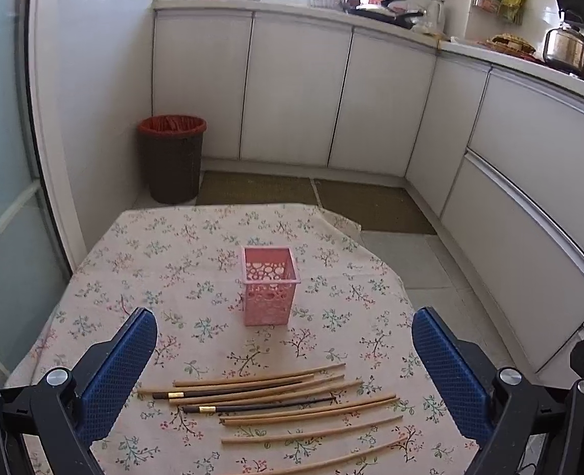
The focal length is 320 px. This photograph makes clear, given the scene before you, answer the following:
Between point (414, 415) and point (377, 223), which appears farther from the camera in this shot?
point (377, 223)

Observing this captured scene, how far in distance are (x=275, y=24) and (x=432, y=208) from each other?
984mm

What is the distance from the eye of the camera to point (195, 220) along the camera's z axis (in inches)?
25.42

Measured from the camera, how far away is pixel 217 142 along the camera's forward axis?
130.6 centimetres

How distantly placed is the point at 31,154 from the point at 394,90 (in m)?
1.309

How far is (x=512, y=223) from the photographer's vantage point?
0.767 meters

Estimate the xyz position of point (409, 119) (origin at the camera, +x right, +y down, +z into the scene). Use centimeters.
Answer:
(53.5, -53.1, 129.3)

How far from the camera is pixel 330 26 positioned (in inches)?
40.64

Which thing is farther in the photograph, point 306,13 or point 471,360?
point 306,13

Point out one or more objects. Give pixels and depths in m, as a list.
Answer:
- pink holder (270, 286): 0.421 m
- cloth-covered table (143, 248): 0.563 m
- brown bin (172, 158): 1.037 m
- white cabinets (297, 94): 1.202 m

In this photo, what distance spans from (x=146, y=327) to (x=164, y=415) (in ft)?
1.011

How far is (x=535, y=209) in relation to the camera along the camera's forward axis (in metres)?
0.674

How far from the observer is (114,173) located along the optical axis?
902mm

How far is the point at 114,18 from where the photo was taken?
640 mm

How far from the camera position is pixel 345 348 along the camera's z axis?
0.453 m

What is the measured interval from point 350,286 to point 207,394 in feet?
1.046

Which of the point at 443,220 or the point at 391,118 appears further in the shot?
the point at 391,118

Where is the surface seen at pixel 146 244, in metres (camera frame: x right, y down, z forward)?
(-0.285, 0.015, 0.572)
